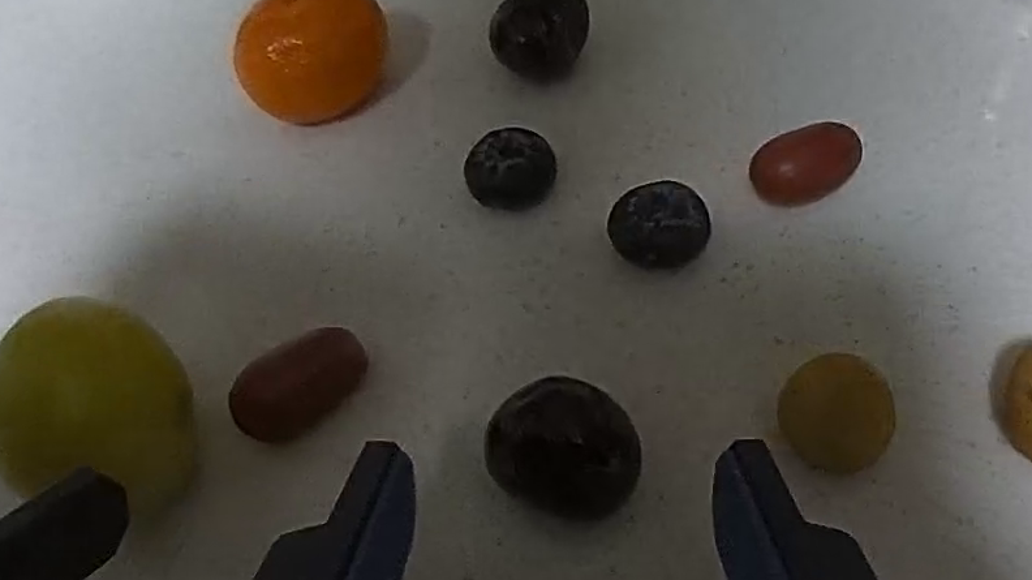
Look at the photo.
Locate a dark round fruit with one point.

(564, 446)

